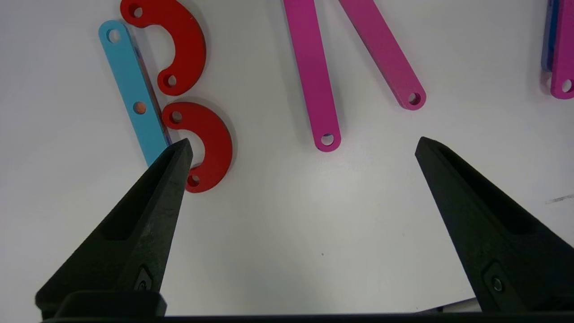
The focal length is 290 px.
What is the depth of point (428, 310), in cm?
26.2
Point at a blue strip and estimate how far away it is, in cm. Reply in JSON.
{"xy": [134, 94], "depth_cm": 20.8}
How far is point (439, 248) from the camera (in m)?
0.247
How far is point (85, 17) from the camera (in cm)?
20.9
